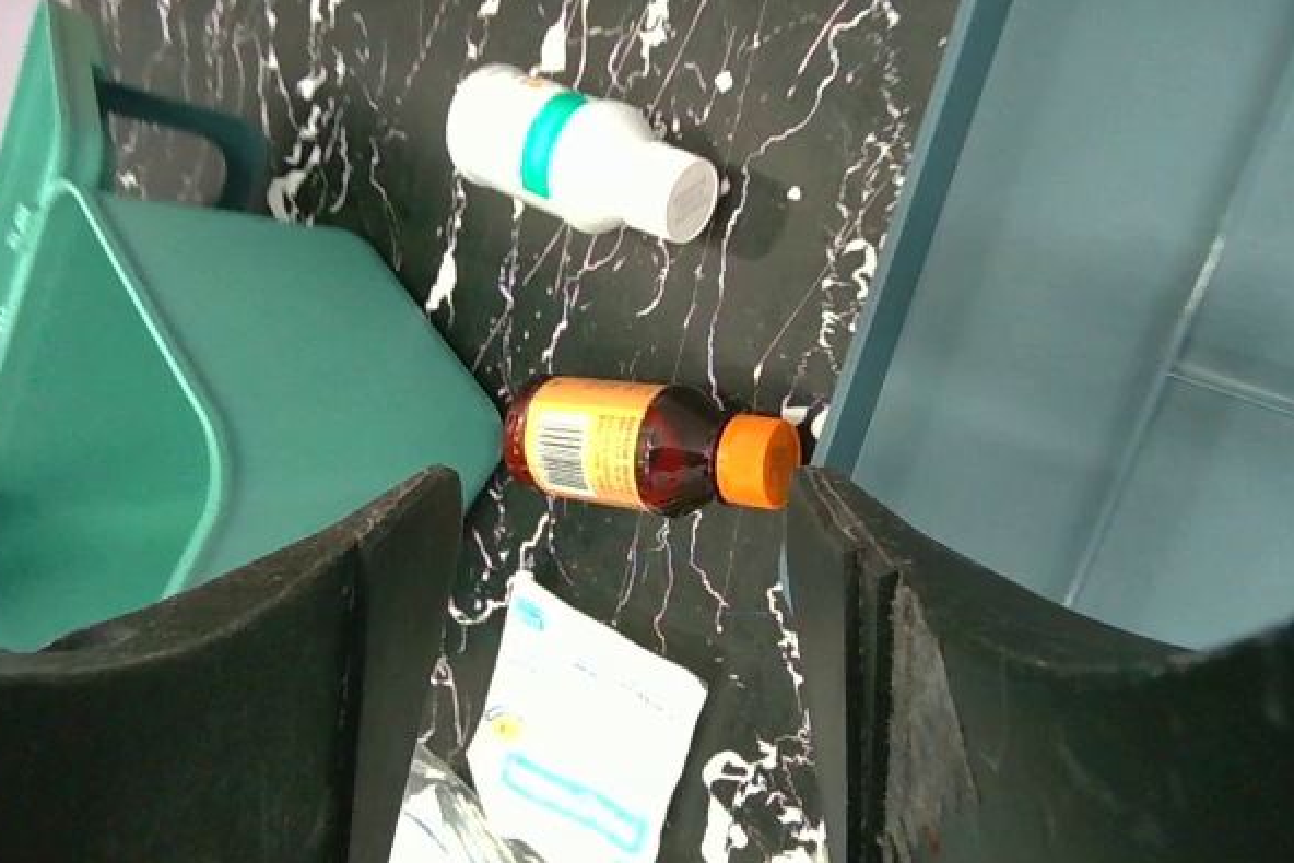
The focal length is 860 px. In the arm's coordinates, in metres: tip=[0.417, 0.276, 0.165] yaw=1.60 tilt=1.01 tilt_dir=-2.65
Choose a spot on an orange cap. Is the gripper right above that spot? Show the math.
Orange cap: at (759, 462)
Where the gripper would land: (901, 430)
Offset right in the image ~ -0.031 m
Offset up in the image ~ -0.009 m
Image right, in the arm's axes = (cos(yaw), sin(yaw)) = (cos(1.60), sin(1.60)) = (-0.029, 1.000)
Image up, in the arm's axes = (-sin(yaw), cos(yaw)) = (-1.000, -0.029)
Move = offset right * image right + offset up * image up = -0.031 * (-0.029, 1.000) + (-0.009) * (-1.000, -0.029) = (0.010, -0.031) m
Goal = tip + move = (0.417, 0.276) + (0.010, -0.031) = (0.427, 0.245) m
Distance to move = sqrt(0.010**2 + (-0.031)**2) = 0.033 m
Lined up (within 0.02 m)? 0.033 >= 0.02, so no
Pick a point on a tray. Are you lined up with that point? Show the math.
Tray: at (1148, 289)
Where the gripper would land: (901, 430)
Offset right in the image ~ 0.068 m
Offset up in the image ~ 0.040 m
Image right, in the arm's axes = (cos(yaw), sin(yaw)) = (cos(1.60), sin(1.60)) = (-0.029, 1.000)
Image up, in the arm's axes = (-sin(yaw), cos(yaw)) = (-1.000, -0.029)
Move = offset right * image right + offset up * image up = 0.068 * (-0.029, 1.000) + 0.040 * (-1.000, -0.029) = (-0.042, 0.067) m
Goal = tip + move = (0.417, 0.276) + (-0.042, 0.067) = (0.375, 0.343) m
Distance to move = sqrt((-0.042)**2 + 0.067**2) = 0.079 m
Lined up (within 0.02 m)? 0.079 >= 0.02, so no
